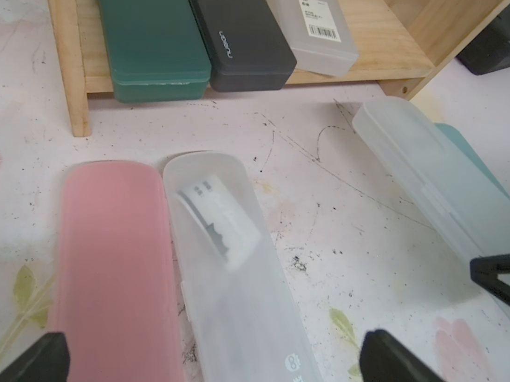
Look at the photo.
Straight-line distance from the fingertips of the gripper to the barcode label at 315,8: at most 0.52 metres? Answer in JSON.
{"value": true}
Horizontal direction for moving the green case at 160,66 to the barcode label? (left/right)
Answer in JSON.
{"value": "right"}
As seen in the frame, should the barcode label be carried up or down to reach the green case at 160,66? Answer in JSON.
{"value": "down"}
